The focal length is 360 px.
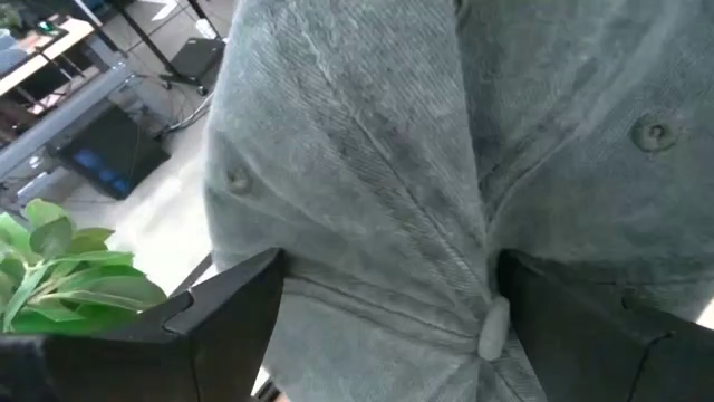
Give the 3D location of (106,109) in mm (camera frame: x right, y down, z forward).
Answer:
(-1596, -594, 2249)

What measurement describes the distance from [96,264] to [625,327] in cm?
22.7

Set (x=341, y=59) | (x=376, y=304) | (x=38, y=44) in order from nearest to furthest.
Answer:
1. (x=341, y=59)
2. (x=376, y=304)
3. (x=38, y=44)

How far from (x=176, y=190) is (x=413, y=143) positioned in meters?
2.537

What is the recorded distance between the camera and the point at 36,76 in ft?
6.961

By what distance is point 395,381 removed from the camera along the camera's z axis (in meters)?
0.107

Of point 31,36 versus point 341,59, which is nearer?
point 341,59

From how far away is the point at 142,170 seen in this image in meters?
2.492

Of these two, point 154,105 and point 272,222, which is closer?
point 272,222

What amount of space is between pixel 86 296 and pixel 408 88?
18.7 centimetres

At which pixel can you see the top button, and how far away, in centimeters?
(490, 327), 9.3 centimeters

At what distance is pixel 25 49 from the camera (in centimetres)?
202.7

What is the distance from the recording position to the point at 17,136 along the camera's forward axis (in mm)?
2122

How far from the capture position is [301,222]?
10.0cm

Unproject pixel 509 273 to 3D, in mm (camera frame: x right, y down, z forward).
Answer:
(41, 19, 99)

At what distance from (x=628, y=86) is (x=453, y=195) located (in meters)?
0.044

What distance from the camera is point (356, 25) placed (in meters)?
0.075

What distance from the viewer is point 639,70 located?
0.251ft
